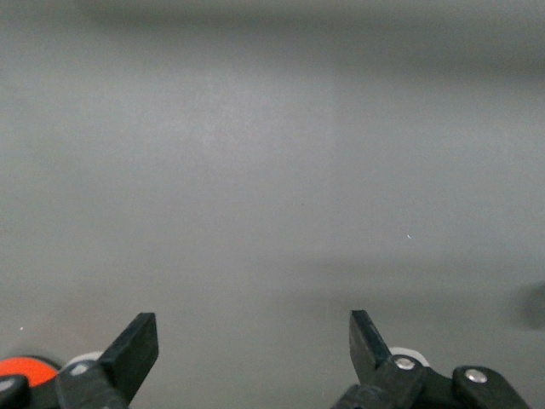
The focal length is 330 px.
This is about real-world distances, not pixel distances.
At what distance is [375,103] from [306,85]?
4.67 inches

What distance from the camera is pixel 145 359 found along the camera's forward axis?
0.138 m

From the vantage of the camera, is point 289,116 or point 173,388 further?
point 173,388

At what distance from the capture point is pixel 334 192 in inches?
22.17

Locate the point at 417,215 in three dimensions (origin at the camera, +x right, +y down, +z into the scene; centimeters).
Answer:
(24.4, 1.2, 56.3)

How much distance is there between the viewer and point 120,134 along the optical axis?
22.25 inches

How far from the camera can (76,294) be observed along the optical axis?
1.954ft

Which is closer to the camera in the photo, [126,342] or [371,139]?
[126,342]

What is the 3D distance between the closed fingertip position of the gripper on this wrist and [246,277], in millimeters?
424

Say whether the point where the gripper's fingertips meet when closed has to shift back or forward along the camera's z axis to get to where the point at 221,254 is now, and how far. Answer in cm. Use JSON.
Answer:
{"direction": "forward", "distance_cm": 41.6}

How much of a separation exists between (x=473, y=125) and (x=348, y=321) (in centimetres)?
39.5

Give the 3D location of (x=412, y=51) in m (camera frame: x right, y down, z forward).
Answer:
(0.225, -0.257, 0.537)

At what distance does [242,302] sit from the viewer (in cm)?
58.7

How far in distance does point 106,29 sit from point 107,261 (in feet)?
1.302

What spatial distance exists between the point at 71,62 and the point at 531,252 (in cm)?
85.1

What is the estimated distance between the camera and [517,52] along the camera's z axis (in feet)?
1.746

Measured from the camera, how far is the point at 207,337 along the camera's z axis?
596 mm

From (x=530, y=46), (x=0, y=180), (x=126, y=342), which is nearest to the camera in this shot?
(x=126, y=342)

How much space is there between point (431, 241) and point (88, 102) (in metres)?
0.636

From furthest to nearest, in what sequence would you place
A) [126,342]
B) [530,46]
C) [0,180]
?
1. [0,180]
2. [530,46]
3. [126,342]

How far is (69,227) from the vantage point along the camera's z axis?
584mm

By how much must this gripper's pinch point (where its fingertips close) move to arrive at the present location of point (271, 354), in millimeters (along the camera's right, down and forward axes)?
(3, 201, 430)

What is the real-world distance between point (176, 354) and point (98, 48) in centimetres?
55.0

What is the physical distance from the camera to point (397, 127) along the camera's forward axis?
0.550 metres

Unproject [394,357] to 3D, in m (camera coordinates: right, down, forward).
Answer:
(0.044, 0.054, 0.119)

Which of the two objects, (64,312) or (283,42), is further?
(64,312)

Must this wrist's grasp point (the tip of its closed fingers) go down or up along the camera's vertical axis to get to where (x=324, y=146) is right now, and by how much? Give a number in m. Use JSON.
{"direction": "up", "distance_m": 0.165}
